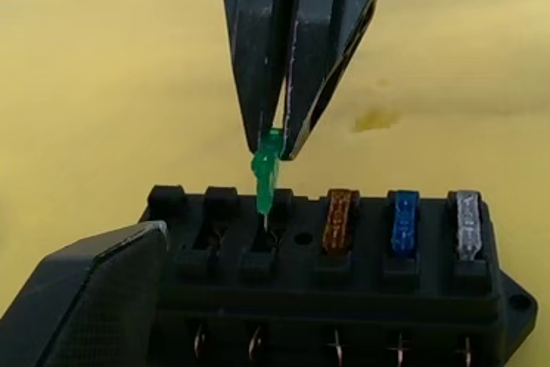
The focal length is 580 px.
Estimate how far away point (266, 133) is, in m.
0.123
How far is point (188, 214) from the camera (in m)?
0.151
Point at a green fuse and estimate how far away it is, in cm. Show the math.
Pixel: (266, 176)
Edges: (257, 210), (271, 128)
Apparent size = sqrt((271 - 257)**2 + (210 - 128)**2) = 83 px
Actual size ~ 1.9 cm
Depth = focal length * actual size / apparent size = 580 * 1.9 / 83 = 13.3 cm
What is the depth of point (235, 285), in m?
0.131
